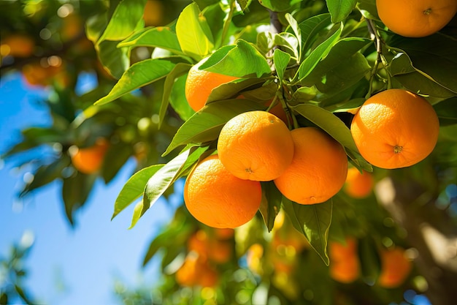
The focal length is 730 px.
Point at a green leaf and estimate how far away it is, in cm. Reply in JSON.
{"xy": [209, 122], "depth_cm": 66.6}
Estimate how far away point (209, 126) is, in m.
0.667
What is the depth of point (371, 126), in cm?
62.1
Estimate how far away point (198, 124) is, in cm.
65.9
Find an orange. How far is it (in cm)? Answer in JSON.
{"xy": [395, 129], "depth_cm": 61.4}
